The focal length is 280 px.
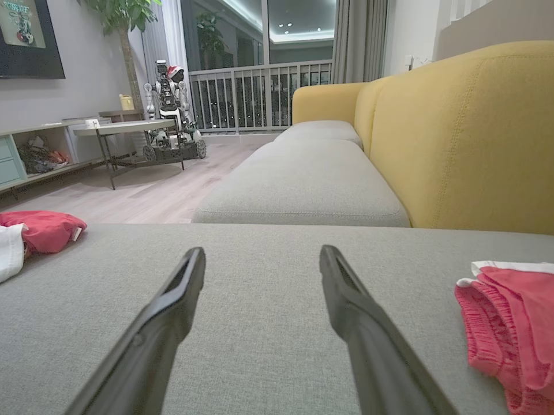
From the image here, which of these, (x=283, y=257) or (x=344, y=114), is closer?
(x=283, y=257)

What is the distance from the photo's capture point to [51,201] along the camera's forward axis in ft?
6.560

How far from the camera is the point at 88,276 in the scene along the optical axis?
0.377 metres

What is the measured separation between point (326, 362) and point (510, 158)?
56.7 cm

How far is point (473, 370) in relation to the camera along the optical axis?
233 mm

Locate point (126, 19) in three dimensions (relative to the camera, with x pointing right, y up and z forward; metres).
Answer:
(-1.699, 2.126, 3.203)

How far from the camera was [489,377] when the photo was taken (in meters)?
0.228

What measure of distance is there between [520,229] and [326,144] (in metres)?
0.954

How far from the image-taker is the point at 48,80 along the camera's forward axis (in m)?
2.498

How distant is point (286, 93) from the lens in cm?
407.4

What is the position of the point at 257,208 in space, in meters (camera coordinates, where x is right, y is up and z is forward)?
(-0.052, -0.003, 0.728)

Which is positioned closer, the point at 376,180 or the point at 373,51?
the point at 376,180

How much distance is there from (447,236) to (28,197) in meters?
2.815

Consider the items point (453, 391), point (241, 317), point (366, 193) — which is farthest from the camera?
point (366, 193)

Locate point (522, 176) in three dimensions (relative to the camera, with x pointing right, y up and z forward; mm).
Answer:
(477, 61, 576)

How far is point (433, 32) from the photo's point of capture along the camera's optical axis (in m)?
1.759

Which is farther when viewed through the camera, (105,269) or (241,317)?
(105,269)

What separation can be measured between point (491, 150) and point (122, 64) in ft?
13.253

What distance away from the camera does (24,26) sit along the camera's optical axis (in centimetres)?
222.4

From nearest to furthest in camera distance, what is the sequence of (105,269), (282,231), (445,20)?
(105,269) < (282,231) < (445,20)

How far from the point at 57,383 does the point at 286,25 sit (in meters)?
4.455

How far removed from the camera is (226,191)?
812 mm

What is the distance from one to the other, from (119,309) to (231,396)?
0.176 metres
